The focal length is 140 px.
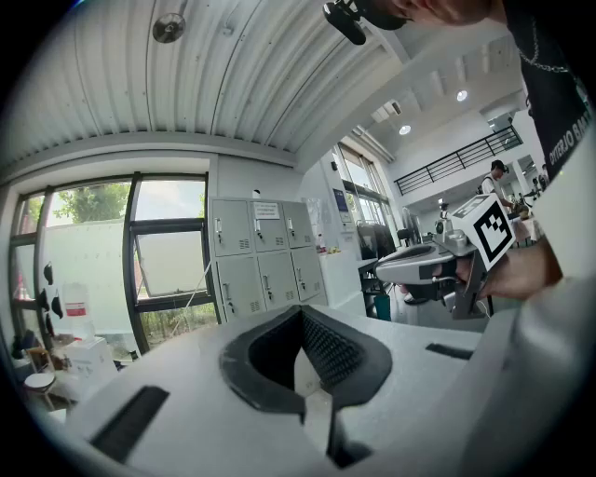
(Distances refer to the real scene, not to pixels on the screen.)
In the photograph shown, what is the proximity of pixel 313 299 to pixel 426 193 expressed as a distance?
267.33 inches

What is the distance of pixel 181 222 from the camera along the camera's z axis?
1.317m

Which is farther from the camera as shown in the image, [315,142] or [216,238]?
[315,142]

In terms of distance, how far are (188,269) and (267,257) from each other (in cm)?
106.8

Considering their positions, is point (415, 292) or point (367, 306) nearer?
point (415, 292)

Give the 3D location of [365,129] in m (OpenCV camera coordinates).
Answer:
(2.400, -3.895, 4.096)

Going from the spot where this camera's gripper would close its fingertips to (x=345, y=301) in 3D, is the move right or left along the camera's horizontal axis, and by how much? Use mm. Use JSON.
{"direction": "right", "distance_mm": 455}

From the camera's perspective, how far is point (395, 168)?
218.80 inches

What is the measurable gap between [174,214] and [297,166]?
6.027 feet

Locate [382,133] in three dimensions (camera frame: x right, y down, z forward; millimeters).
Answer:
(3546, -4435, 4695)

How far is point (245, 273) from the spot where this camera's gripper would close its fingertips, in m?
0.928

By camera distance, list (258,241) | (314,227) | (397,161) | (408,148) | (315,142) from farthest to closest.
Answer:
1. (397,161)
2. (408,148)
3. (315,142)
4. (314,227)
5. (258,241)

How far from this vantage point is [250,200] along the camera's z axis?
1103 millimetres

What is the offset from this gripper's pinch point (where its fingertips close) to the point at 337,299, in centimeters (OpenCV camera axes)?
(36.7, 55.7, 117.6)

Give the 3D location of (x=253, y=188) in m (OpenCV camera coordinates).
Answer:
(-0.567, -0.607, 1.659)

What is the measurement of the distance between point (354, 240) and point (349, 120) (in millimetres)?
1929

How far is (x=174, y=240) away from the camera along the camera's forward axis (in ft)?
4.295

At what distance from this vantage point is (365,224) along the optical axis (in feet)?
8.808

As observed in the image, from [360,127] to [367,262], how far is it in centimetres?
482.1

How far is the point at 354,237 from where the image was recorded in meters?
2.558

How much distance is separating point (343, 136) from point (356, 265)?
5.380 ft

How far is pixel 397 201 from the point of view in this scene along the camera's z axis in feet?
17.226

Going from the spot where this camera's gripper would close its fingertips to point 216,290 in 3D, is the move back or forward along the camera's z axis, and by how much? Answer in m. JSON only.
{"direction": "forward", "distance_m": 0.700}

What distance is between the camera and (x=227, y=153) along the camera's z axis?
4.961ft

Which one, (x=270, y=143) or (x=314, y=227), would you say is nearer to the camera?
(x=314, y=227)

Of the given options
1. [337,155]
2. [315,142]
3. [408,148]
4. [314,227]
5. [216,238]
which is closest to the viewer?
[216,238]

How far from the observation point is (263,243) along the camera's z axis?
3.541 feet
